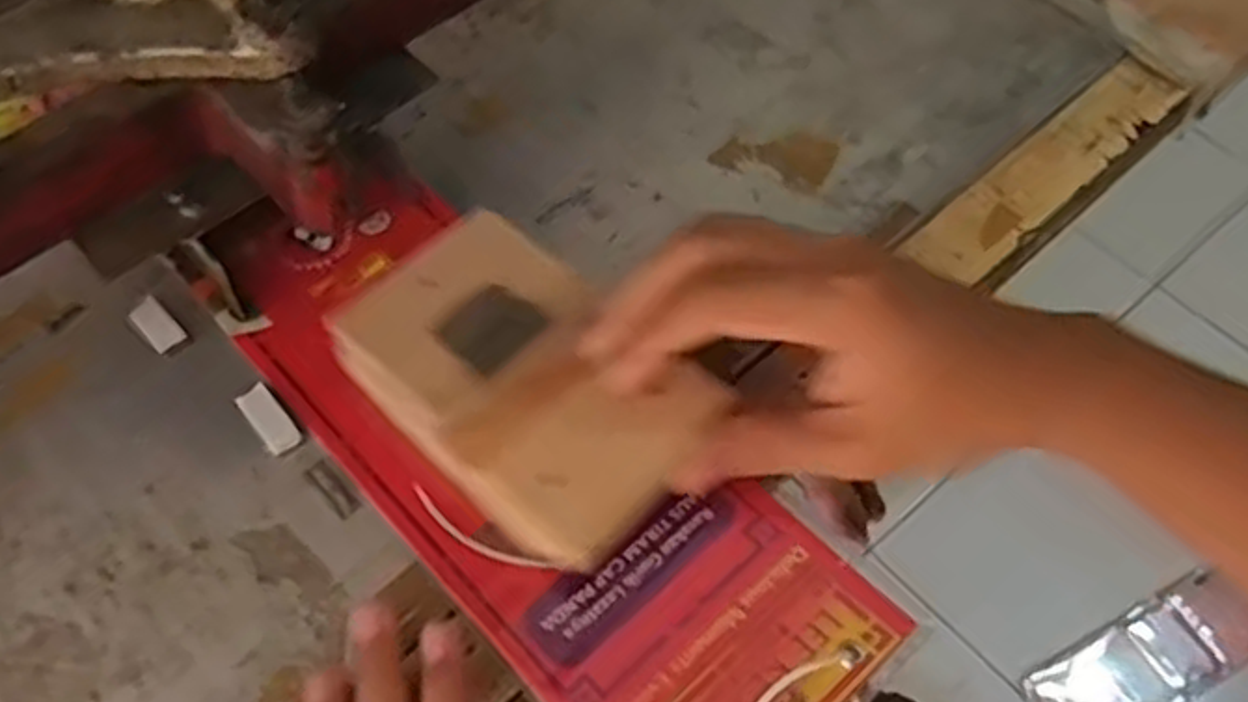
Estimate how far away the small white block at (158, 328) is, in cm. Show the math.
Edges: (137, 303), (177, 347)
Physical size ~ 2.4 cm
Apparent size = sqrt((177 - 137)**2 + (347 - 303)**2) = 59 px
Focal length ~ 1100 px
Distance = focal length * physical size / apparent size = 1100 * 2.4 / 59 = 44.7 cm
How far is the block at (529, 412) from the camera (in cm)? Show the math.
Edges: (404, 260), (661, 501)
Physical size ~ 12.7 cm
Apparent size = sqrt((661 - 404)**2 + (501 - 260)**2) = 352 px
Distance = focal length * physical size / apparent size = 1100 * 12.7 / 352 = 39.7 cm
